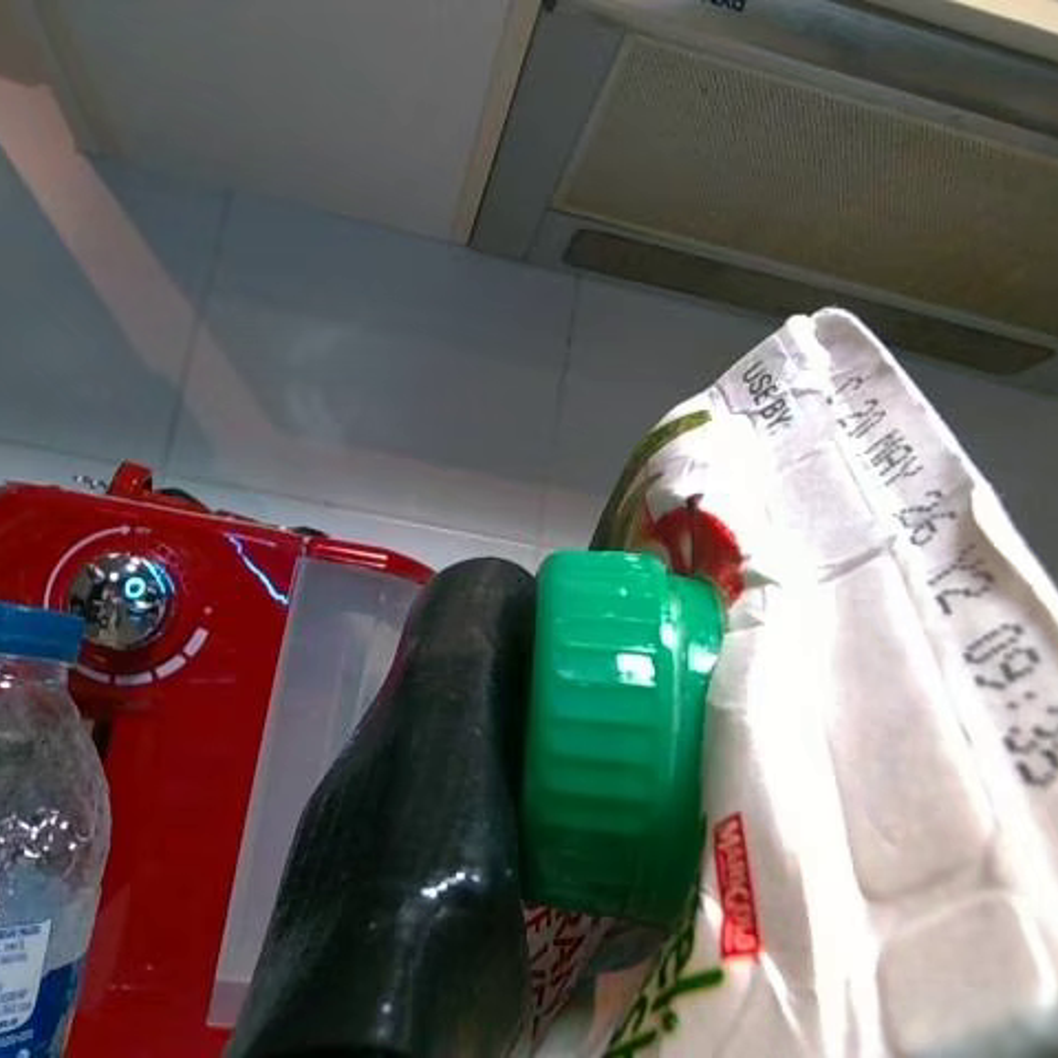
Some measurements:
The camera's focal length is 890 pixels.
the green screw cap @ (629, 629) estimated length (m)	0.027
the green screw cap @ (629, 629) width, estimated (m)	0.012
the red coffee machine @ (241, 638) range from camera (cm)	40.3
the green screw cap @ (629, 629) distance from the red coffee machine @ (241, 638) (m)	0.365
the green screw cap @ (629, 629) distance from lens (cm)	6.6
